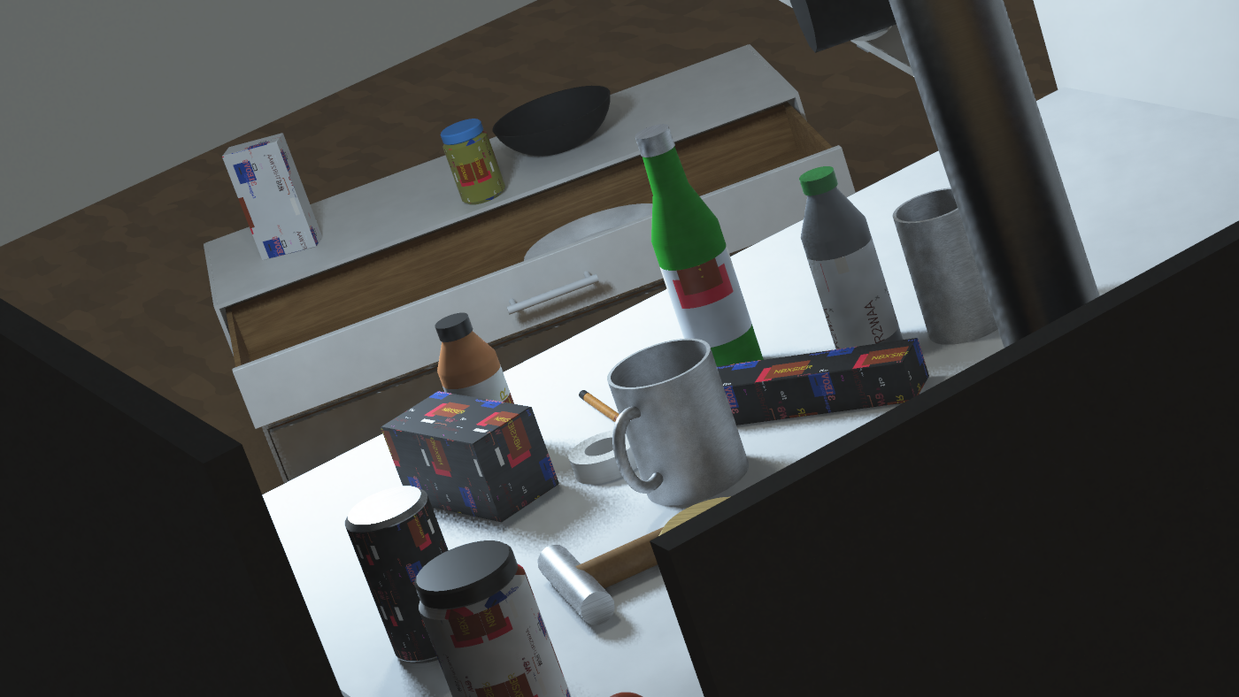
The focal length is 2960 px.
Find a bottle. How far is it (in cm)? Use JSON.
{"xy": [695, 256], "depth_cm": 250.4}
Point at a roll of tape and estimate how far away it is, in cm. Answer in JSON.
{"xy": [597, 459], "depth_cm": 244.6}
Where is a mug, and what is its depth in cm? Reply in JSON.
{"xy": [675, 424], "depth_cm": 233.0}
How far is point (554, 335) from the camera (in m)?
4.19
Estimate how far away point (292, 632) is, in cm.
138.0
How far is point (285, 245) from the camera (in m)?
4.21
